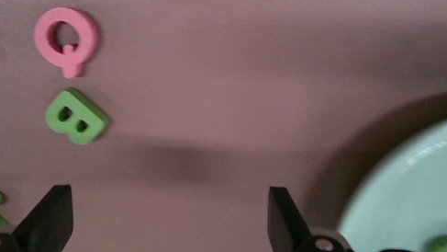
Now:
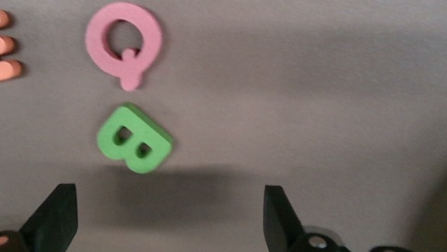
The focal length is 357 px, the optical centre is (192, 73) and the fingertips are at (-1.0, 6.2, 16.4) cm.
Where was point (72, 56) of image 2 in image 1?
[27, 49]
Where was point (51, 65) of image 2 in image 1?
[10, 56]
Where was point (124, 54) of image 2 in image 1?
[64, 49]
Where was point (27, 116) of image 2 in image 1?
out of view
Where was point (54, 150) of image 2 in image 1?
[13, 124]
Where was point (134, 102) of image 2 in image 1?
[75, 87]
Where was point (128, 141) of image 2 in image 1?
[69, 118]
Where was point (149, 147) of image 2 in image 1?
[86, 124]
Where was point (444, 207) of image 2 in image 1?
[341, 172]
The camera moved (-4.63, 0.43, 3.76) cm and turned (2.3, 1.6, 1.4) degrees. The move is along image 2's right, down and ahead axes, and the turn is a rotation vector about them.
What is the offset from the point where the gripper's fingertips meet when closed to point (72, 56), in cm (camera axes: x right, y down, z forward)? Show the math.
In image 1: (27, 49)
Lens distortion: small
Without the rotation = (27, 49) rotated by (-2.3, -1.6, -1.4) degrees = (15, 67)
Disparity in x = 15 − 72 = -57 px
Pixels from centre = 15 − 192 = -177 px
Depth = (focal length × move right − pixels from centre × move ahead) / disparity = (357 × (-4.63) − (-177) × 3.76) / (-57) = (-1652.91 − (-665.52)) / (-57) = -987.39 / (-57) = 17.3 cm
Right of the camera = (x − centre x) × depth / focal length = (72 − 192) × 17.3 / 357 = -5.8 cm
Down from the camera = (y − centre y) × depth / focal length = (56 − 73) × 17.3 / 357 = -0.8 cm
From the fingertips = (right, down, depth) − fingertips = (-5.8, -0.8, 17.3) − (-1.0, 6.2, 16.4) = (-4.8, -7.0, 0.9) cm
Between the fingers? no
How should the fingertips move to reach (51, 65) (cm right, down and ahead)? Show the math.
In image 1: (10, 56)
Lens distortion: small
Without the rotation = (10, 56) rotated by (-2.3, -1.6, -1.4) degrees = (-3, 75)
Disparity in x = -3 − 51 = -54 px
Pixels from centre = -3 − 192 = -195 px
Depth = (focal length × move right − pixels from centre × move ahead) / disparity = (357 × (-4.63) − (-195) × 3.76) / (-54) = (-1652.91 − (-733.2)) / (-54) = -919.71 / (-54) = 17.0 cm
Right of the camera = (x − centre x) × depth / focal length = (51 − 192) × 17.0 / 357 = -6.7 cm
Down from the camera = (y − centre y) × depth / focal length = (65 − 73) × 17.0 / 357 = -0.4 cm
From the fingertips = (right, down, depth) − fingertips = (-6.7, -0.4, 17.0) − (-1.0, 6.2, 16.4) = (-5.7, -6.6, 0.6) cm
Between the fingers? no
